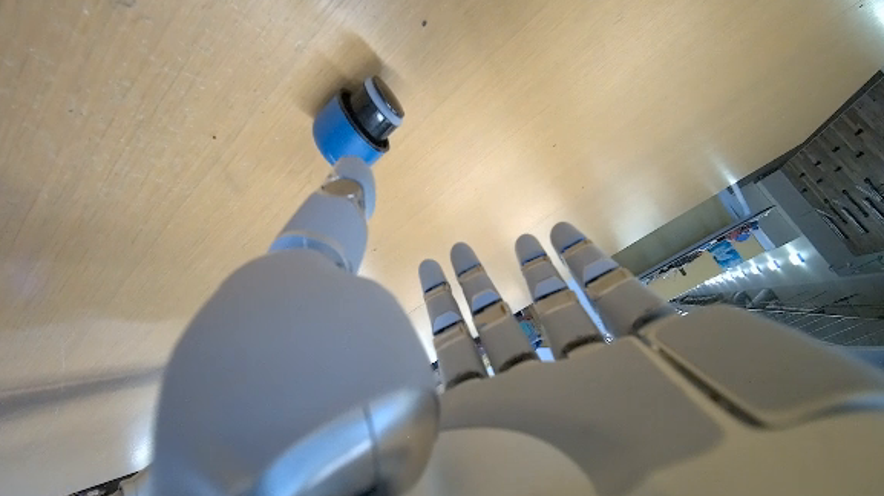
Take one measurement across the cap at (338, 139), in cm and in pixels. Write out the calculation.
Actual size ≈ 3.0 cm
Opposite edges: (322, 151), (361, 124)
Size in pixels = √((361 − 322)² + (151 − 124)²) = 47 px
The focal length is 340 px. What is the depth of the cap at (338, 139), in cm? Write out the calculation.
Distance = focal length × actual size ÷ size in pixels = 340 × 3.0 ÷ 47 = 21.7 cm
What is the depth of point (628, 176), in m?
0.602
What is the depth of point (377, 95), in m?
0.200
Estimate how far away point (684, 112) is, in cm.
48.0
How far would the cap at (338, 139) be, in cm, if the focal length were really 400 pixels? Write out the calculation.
Distance = focal length × actual size ÷ size in pixels = 400 × 3.0 ÷ 47 = 25.5 cm
